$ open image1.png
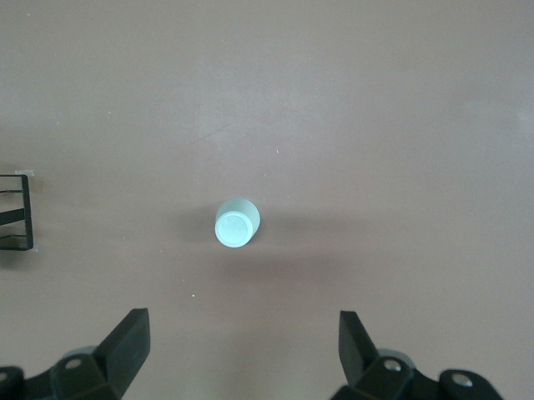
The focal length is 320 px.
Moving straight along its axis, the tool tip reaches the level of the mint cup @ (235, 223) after 12.5 inches.
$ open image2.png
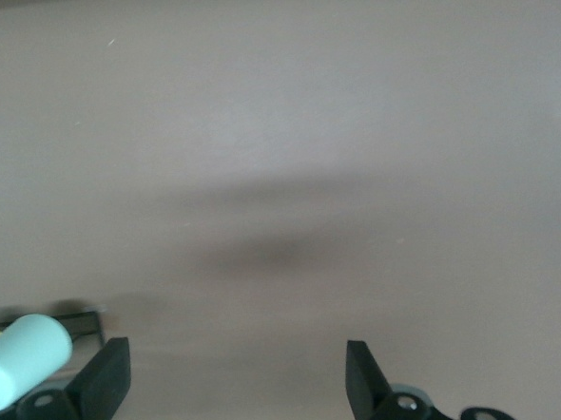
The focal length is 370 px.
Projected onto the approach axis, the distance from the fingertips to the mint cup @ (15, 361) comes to 7.9 inches.
